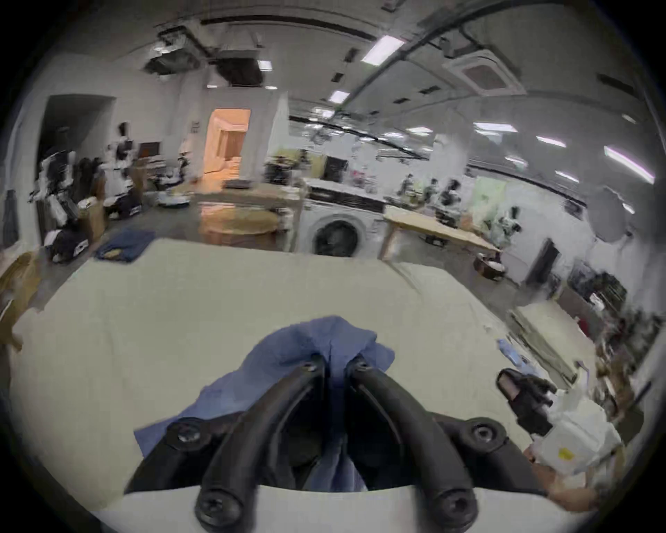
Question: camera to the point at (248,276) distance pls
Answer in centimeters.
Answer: I'd estimate 67 cm.

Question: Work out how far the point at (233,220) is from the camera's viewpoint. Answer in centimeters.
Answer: It's roughly 151 cm from the lens.

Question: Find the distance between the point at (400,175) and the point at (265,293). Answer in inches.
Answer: Estimated: 333 in.

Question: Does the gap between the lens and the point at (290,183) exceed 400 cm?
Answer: no

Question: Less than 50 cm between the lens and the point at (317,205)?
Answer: no

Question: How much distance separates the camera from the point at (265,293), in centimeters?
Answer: Roughly 61 cm from the viewpoint.

